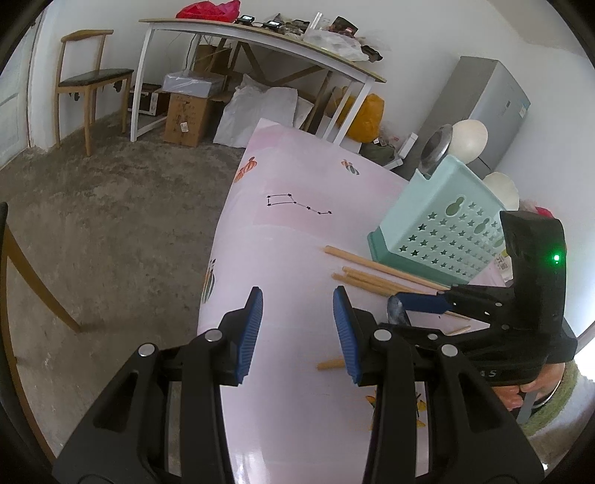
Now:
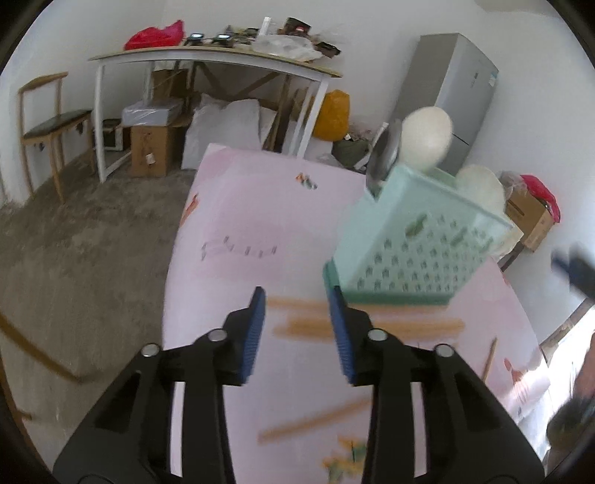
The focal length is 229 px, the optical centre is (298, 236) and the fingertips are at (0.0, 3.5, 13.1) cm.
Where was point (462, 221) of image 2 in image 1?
[486, 212]
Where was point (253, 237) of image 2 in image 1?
[310, 199]
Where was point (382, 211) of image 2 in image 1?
[432, 188]
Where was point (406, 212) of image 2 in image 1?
[449, 193]
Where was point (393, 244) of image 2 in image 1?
[437, 217]
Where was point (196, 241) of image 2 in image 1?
[257, 193]
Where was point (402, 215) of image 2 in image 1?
[446, 195]
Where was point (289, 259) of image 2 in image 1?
[340, 223]
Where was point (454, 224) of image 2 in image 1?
[480, 213]
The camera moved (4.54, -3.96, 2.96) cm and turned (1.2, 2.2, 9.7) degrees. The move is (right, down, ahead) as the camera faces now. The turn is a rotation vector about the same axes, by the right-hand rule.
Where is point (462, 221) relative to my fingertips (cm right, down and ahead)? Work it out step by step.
In image 1: (486, 212)
Lens distortion: too large to triangulate
Depth by eye ≈ 14.4 cm
Right of the camera ≈ 12.7 cm
Down from the camera ≈ -1.2 cm
From the fingertips = (right, down, depth) - fingertips = (12.7, -1.2, 14.4) - (0.0, 3.5, 13.1) = (12.7, -4.7, 1.3) cm
Between the fingers? no
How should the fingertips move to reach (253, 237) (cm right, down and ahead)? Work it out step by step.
In image 1: (310, 199)
Lens distortion: small
Without the rotation = (310, 199) rotated by (-1.2, -2.2, -9.7) degrees = (295, 203)
Disparity in x = 295 - 253 = 42 px
Pixels from centre = 295 - 298 = -3 px
Depth = (focal length · move right - pixels from centre · move ahead) / disparity = (229 · 4.54 - (-3) · 2.96) / 42 = (1039.66 - (-8.88)) / 42 = 1048.54 / 42 = 25.0 cm
Right of the camera ≈ -5.1 cm
Down from the camera ≈ 0.0 cm
From the fingertips = (right, down, depth) - fingertips = (-5.1, 0.0, 25.0) - (0.0, 3.5, 13.1) = (-5.1, -3.5, 11.9) cm
Between the fingers? no
